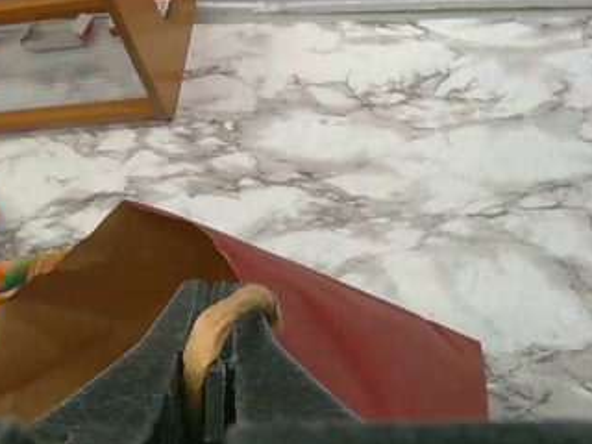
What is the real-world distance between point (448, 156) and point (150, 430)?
1.890ft

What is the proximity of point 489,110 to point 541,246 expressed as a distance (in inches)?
5.70

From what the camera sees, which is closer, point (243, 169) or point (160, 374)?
point (160, 374)

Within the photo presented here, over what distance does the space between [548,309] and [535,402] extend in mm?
71

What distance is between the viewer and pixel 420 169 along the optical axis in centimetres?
62.3

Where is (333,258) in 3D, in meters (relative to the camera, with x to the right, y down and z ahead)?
(0.030, 0.029, 0.588)

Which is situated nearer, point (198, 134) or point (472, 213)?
point (472, 213)

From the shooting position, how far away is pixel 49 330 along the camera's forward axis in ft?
1.123

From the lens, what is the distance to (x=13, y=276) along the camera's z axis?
1.944 feet

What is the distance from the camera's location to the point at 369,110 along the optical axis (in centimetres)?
67.1

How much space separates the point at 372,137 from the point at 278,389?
1.889 ft

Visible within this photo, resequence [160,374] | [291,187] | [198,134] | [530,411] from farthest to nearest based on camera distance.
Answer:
[198,134] → [291,187] → [530,411] → [160,374]

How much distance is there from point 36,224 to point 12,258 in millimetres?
38

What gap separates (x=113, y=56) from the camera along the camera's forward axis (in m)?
0.775

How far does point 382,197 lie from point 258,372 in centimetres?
52.6

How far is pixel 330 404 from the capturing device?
86 mm

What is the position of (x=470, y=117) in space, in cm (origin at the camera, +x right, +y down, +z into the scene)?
(15.2, -9.2, 64.6)

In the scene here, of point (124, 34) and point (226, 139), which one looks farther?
point (226, 139)

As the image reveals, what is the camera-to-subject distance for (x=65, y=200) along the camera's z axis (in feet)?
2.201

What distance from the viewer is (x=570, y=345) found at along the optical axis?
51.8 cm

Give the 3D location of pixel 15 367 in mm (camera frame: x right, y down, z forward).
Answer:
(-137, 71, 349)

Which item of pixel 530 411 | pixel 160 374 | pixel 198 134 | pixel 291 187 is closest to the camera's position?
pixel 160 374

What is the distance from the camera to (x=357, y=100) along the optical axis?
68.0 cm
